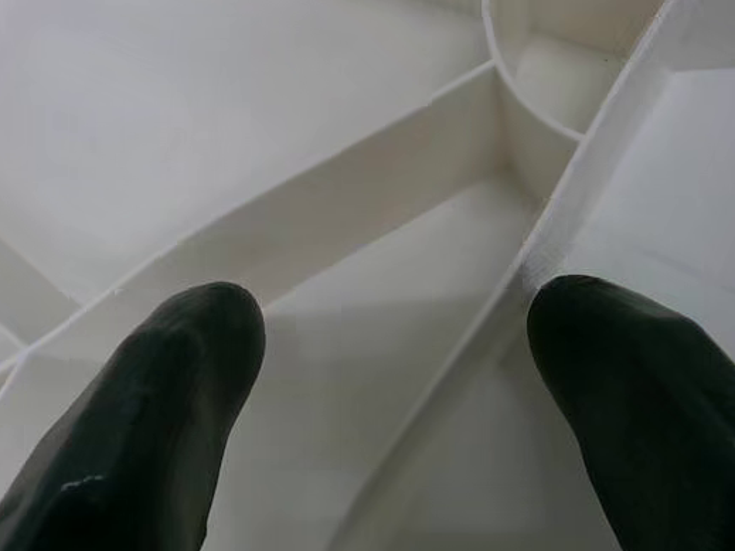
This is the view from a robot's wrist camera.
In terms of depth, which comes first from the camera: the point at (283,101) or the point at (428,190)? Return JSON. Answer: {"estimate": "point at (428,190)"}
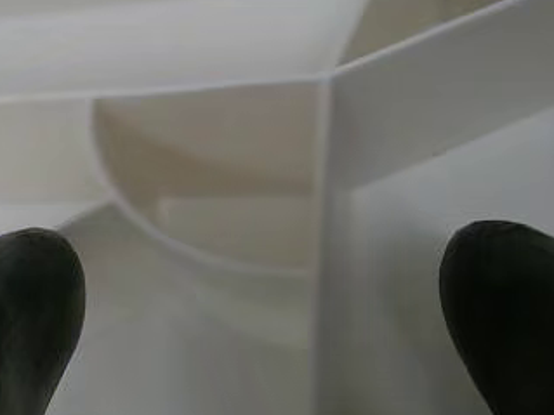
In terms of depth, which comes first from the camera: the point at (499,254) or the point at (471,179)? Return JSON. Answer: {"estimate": "point at (499,254)"}
